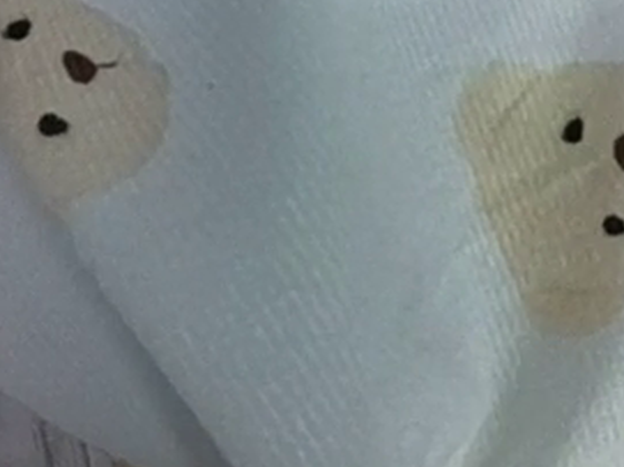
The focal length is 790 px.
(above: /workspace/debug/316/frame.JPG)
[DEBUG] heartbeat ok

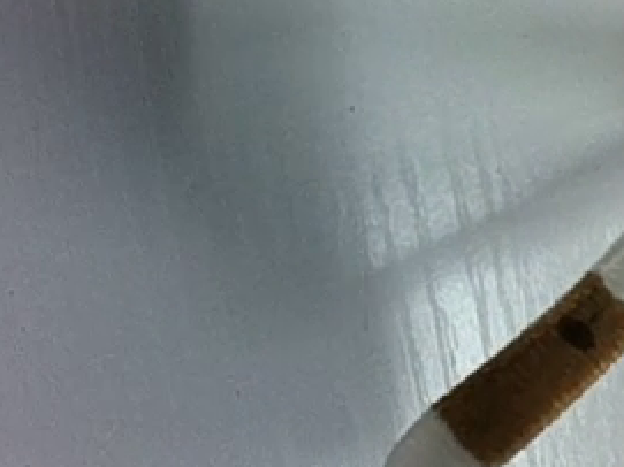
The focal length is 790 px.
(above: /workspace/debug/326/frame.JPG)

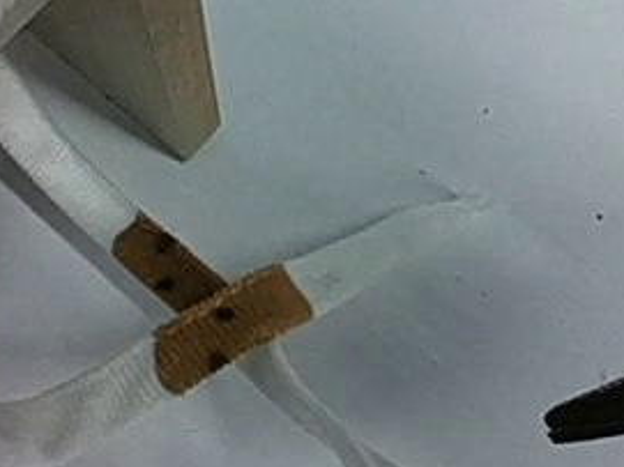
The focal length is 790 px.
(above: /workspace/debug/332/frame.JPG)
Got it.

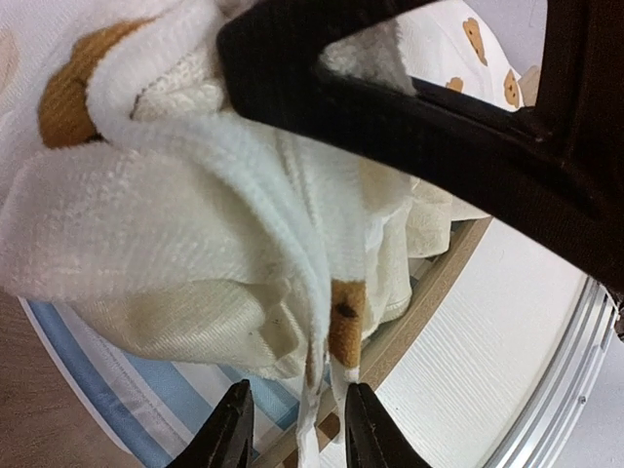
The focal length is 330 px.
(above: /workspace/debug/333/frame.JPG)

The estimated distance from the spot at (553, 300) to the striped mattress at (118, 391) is 47.2 centimetres.
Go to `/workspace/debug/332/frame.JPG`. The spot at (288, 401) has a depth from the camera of 17.8 centimetres.
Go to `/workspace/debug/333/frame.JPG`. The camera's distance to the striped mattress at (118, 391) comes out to 16.8 centimetres.
